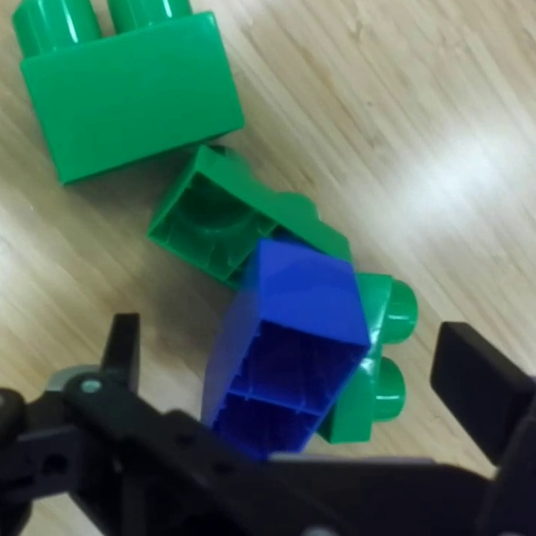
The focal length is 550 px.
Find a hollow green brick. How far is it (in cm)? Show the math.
Pixel: (369, 403)
Endpoints: (355, 442), (395, 280)
Apparent span = sqrt((395 - 355)**2 + (442 - 280)**2) = 167 px
Actual span ~ 6.1 cm
Distance = focal length * actual span / apparent span = 550 * 6.1 / 167 = 20.1 cm
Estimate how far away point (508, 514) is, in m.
0.074
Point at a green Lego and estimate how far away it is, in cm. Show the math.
Pixel: (135, 97)
Endpoints: (30, 96), (220, 38)
Apparent span = sqrt((220 - 30)**2 + (96 - 38)**2) = 199 px
Actual span ~ 6.2 cm
Distance = focal length * actual span / apparent span = 550 * 6.2 / 199 = 17.1 cm
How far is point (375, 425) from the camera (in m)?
0.239
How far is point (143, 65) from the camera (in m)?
0.170
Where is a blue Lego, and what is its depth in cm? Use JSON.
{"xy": [293, 343], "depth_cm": 17.5}
